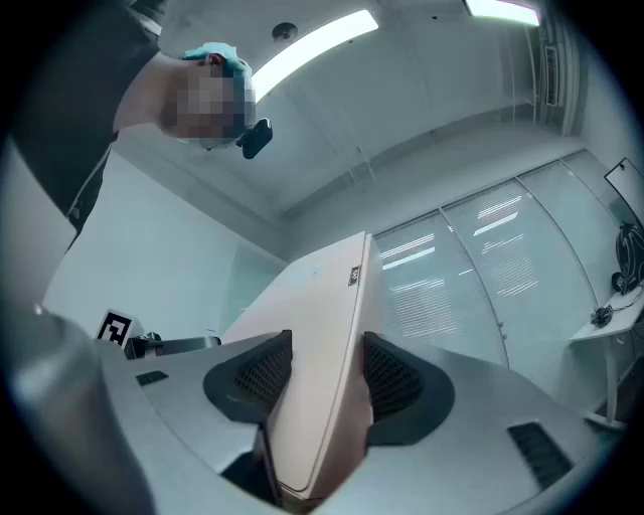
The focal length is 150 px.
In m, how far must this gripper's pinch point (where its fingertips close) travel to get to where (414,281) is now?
1.373

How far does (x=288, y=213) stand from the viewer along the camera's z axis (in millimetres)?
2739

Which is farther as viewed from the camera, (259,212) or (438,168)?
(259,212)

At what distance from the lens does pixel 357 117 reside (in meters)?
1.392

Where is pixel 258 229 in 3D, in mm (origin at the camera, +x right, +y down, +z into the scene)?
(-1015, -431, 2222)

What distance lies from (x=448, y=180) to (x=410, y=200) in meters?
0.531

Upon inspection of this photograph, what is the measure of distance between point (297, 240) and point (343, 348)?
2361mm

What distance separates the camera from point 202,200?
1.609 meters

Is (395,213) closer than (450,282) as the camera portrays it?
No

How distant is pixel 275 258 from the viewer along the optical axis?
2006 millimetres

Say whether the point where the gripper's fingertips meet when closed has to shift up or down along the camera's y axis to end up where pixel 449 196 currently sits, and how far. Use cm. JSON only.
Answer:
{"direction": "up", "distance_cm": 69.8}

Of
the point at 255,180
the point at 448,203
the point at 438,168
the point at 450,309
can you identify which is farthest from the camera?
the point at 255,180

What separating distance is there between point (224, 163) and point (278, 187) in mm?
915

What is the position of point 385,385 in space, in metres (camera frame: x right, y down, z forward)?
(0.038, 0.078, 0.073)

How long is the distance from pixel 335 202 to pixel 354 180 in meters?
0.440

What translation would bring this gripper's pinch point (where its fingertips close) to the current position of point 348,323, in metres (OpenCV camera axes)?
(0.026, -0.002, 0.007)

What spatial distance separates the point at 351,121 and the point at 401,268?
1.770m

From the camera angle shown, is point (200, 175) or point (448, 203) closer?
point (448, 203)

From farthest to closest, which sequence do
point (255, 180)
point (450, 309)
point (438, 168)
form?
point (255, 180) → point (438, 168) → point (450, 309)

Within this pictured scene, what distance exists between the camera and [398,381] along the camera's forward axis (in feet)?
0.206

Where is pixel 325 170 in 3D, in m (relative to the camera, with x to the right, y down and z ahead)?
(0.023, -1.225, 1.963)

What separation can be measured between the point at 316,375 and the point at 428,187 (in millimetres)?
2033

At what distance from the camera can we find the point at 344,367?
90mm

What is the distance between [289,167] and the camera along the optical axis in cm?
200.9

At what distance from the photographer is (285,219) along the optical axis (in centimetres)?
273.0

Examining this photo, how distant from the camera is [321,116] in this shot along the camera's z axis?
4.627 feet

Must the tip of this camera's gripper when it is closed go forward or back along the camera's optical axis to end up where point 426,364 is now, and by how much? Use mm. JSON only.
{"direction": "back", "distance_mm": 51}
